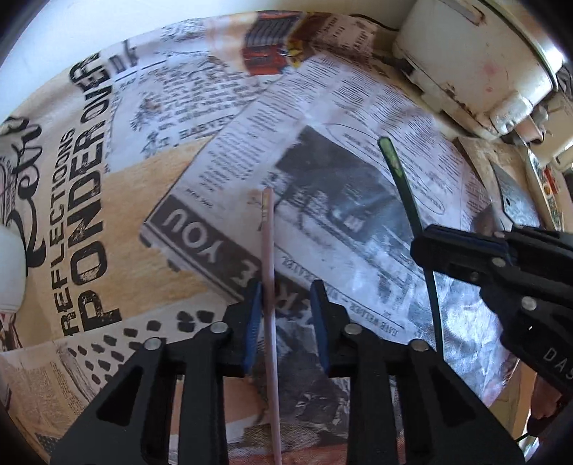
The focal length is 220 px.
Operator: Please compute the straight-line distance between the thin pink stick seen at <269, 251> and the surface at <310, 105>. Roughly is fine.
Robot: 6 inches
Operator: Please compute the straight-line distance between the surface at <189, 301> and the surface at <449, 317>. Roughly is fine.
Robot: 8 inches
Operator: Please compute the straight-line distance between the surface at <138, 99> and the surface at <101, 222>. Roughly is fine.
Robot: 5 inches
